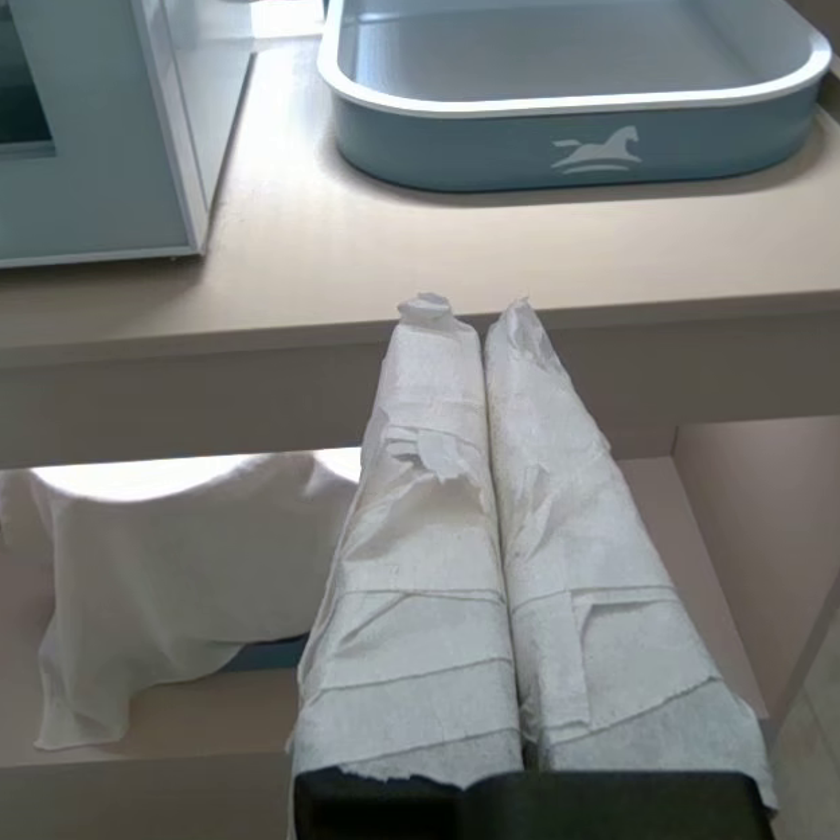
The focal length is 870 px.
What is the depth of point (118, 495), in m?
0.74
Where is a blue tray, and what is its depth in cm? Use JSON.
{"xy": [574, 67], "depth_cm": 72.2}
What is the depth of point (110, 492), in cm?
73.9
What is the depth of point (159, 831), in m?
0.92
